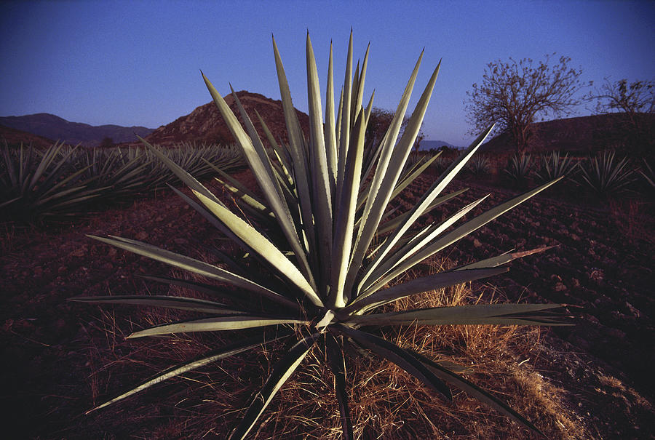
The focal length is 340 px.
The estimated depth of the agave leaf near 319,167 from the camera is 4.0 feet.
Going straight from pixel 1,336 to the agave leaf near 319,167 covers 6.0 feet.
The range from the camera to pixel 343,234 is 3.6 feet.
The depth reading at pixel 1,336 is 5.5 feet.
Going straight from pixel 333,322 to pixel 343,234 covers 1.3 feet.
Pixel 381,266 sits 4.4 feet from the camera.
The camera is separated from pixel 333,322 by 4.3 feet.
